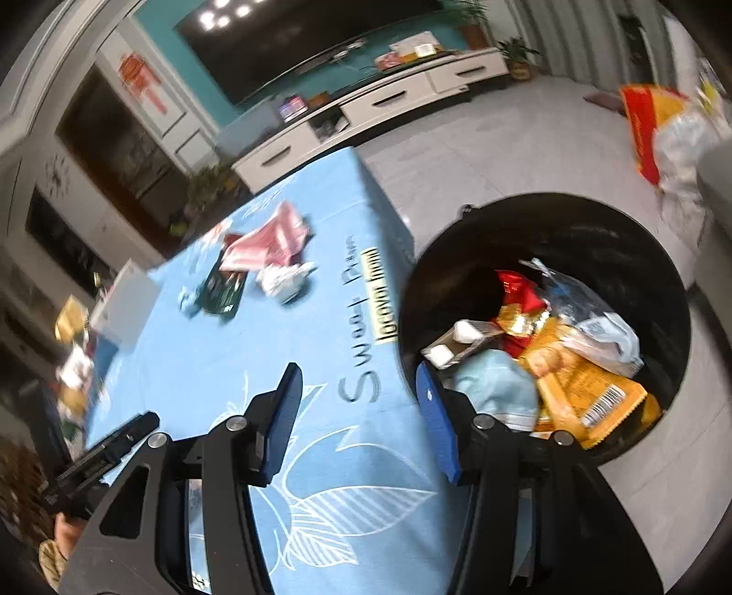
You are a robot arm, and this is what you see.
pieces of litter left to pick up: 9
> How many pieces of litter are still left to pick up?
9 pieces
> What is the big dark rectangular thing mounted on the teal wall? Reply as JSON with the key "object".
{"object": "television"}
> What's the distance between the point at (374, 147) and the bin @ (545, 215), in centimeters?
159.4cm.
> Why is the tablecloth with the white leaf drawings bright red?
The tablecloth is actually blue, not red.
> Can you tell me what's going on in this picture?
A black two-fingered gripper hovers over a table with a blue leaf-patterned cloth and some crumpled litter, next to a black container of wrappers, with a TV and a long white cabinet in the background.
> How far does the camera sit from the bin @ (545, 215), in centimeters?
21.0cm.
